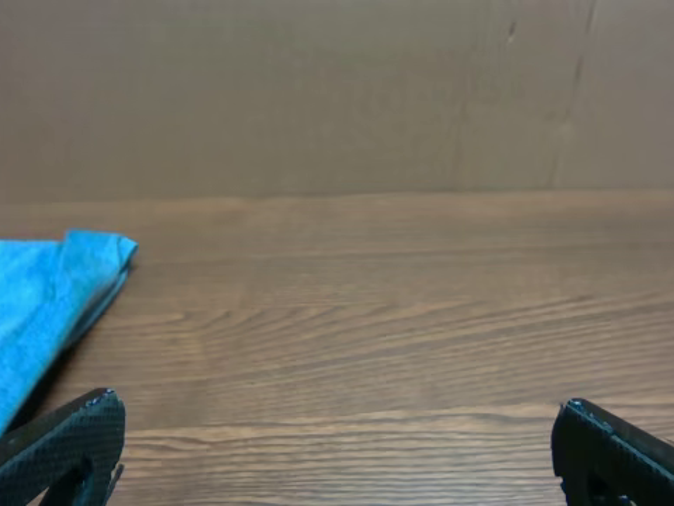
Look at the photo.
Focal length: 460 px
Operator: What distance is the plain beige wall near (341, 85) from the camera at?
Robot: 55.8 centimeters
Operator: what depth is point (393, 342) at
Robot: 36.5 centimeters
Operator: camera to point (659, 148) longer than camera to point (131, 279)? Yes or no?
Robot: Yes
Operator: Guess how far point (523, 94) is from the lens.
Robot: 58.6 centimeters
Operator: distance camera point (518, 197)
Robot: 61.7 centimeters
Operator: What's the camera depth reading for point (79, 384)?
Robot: 32.3 centimeters
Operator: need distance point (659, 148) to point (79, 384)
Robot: 75.7 centimeters
